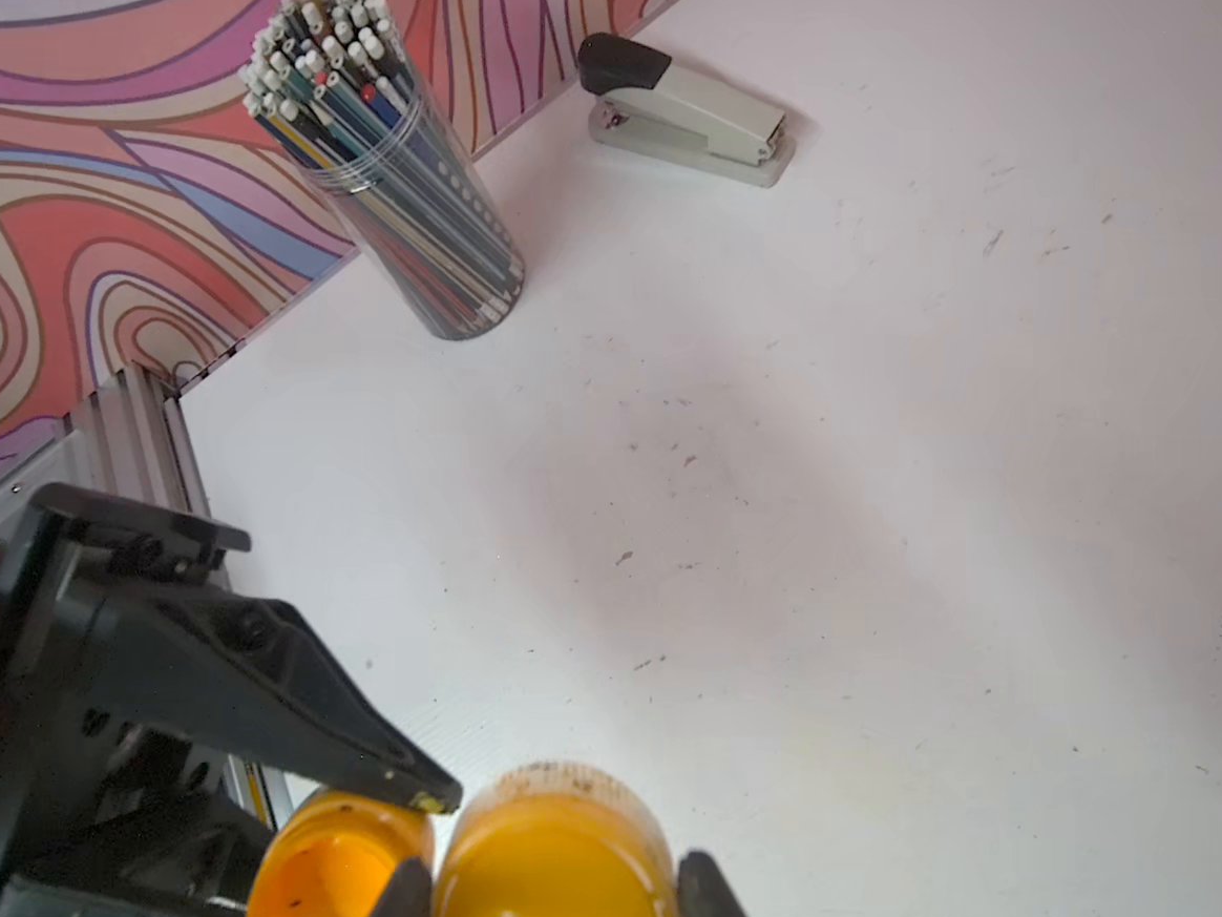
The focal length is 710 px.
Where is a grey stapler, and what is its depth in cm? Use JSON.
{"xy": [670, 115], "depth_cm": 45.7}
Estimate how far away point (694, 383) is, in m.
0.42
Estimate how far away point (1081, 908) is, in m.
0.28
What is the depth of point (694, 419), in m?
0.41
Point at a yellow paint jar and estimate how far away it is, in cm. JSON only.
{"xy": [557, 916], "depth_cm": 8.8}
